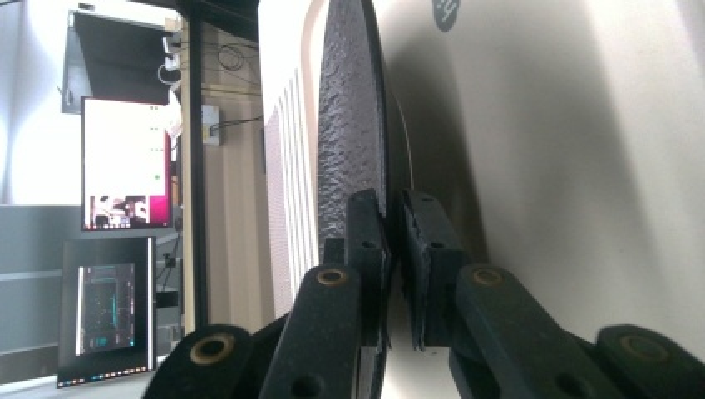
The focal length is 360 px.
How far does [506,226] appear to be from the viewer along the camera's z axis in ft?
0.457

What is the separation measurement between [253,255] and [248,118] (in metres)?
0.613

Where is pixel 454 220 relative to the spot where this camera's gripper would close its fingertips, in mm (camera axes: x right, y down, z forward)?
(37, 2, 52)

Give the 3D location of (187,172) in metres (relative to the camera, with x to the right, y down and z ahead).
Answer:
(-0.596, -0.096, 1.288)

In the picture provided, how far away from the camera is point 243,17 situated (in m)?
1.332

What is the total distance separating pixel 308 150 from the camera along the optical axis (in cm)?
36.2

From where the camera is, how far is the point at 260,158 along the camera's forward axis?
5.325ft

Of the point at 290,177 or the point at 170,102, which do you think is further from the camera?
the point at 170,102

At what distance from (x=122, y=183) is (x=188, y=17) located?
0.824 meters

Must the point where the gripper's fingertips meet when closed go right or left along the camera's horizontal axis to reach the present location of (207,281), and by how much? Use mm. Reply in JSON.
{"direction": "left", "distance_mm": 474}

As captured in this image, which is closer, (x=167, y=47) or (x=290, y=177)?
(x=290, y=177)

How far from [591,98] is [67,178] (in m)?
4.102

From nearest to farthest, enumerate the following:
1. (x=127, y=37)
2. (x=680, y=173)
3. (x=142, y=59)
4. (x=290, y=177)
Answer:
(x=680, y=173)
(x=290, y=177)
(x=127, y=37)
(x=142, y=59)

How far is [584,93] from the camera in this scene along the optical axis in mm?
111

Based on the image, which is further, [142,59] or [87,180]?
[142,59]

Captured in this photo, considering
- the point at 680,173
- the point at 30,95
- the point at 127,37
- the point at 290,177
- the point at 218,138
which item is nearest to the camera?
the point at 680,173

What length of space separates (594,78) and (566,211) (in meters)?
0.042

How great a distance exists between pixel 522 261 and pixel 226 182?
153.0 centimetres

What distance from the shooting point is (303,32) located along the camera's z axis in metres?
0.332

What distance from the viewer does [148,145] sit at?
1.716 m

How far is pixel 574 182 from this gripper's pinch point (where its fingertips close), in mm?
62

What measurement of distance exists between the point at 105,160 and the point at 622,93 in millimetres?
1954

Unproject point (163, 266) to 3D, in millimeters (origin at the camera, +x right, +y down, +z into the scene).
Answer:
(-1020, 366, 1931)

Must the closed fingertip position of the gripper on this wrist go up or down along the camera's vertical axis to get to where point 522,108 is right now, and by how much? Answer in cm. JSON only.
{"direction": "up", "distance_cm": 4.0}

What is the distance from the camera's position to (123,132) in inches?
66.14

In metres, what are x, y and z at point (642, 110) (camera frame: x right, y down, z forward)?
(0.078, -0.024, 0.097)

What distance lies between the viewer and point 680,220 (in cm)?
9.0
